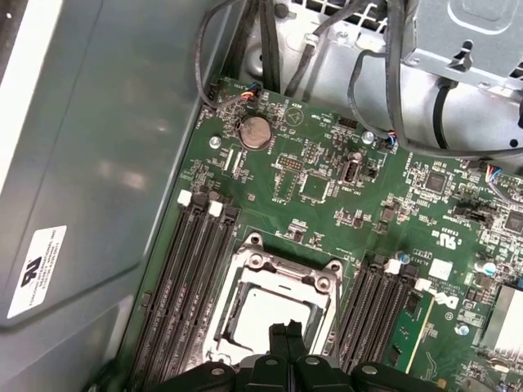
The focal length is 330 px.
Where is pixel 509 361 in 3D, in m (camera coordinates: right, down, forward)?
(0.163, 0.105, 0.210)

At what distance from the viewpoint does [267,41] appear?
0.221 m

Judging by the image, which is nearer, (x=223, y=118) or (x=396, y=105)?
(x=396, y=105)

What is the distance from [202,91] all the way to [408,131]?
0.470ft

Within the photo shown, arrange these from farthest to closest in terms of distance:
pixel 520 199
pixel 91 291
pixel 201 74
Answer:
pixel 520 199 → pixel 201 74 → pixel 91 291

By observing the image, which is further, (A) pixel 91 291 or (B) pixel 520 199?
(B) pixel 520 199

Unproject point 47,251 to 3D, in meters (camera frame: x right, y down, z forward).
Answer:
(-0.073, 0.017, 0.109)

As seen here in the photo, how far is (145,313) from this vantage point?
0.216 m

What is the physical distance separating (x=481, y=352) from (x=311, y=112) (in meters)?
0.194

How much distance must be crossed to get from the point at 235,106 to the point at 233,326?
0.146 metres

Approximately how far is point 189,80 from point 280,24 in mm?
92

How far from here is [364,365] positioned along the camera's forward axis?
100mm

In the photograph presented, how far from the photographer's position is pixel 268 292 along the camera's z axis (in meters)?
0.208

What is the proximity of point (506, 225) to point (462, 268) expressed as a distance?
40mm

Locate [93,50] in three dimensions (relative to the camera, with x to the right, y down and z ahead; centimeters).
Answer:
(-5.1, -4.6, 9.7)

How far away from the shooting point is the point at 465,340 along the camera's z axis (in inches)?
8.35

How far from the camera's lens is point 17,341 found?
0.110 metres

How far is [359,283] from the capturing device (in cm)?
20.8

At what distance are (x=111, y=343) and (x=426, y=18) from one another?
0.253 m

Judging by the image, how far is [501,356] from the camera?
21.0 centimetres

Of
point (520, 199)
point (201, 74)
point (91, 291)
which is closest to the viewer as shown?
point (91, 291)

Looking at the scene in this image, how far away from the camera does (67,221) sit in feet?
0.379
